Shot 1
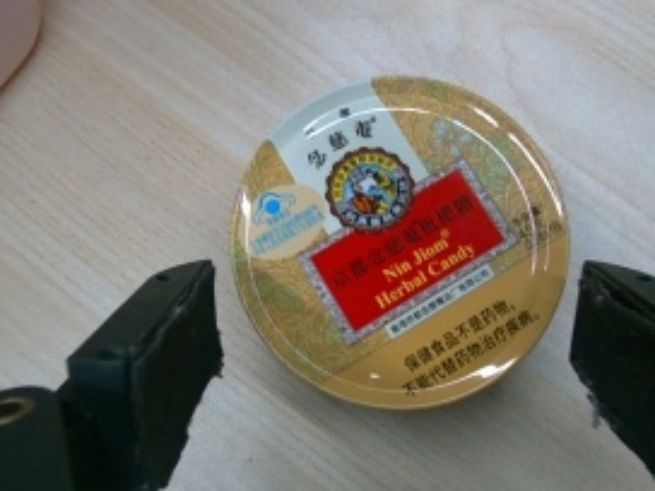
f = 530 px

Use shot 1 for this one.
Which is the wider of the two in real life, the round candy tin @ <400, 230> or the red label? the round candy tin
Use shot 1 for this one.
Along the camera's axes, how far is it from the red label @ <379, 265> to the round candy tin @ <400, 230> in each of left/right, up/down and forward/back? 0.2 inches right, 0.3 inches up, 0.0 inches forward
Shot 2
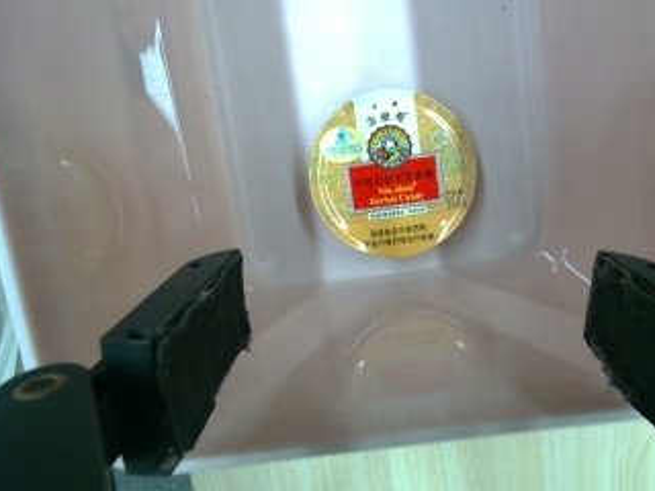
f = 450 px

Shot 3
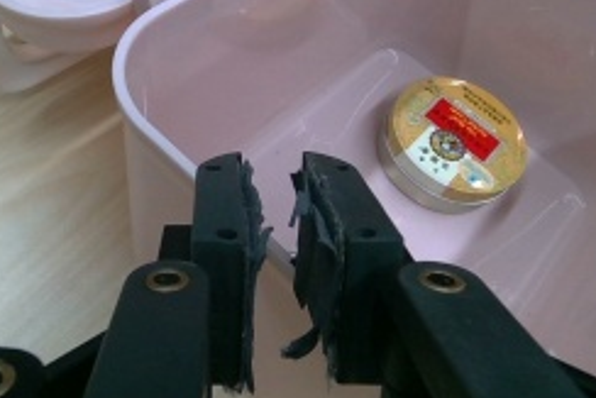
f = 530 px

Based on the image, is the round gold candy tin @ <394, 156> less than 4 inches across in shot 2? yes
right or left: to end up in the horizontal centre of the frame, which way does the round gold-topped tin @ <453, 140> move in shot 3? left
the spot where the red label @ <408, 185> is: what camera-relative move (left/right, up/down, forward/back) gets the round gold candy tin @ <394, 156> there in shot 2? 0.2 inches right, 0.5 inches down, 0.1 inches forward
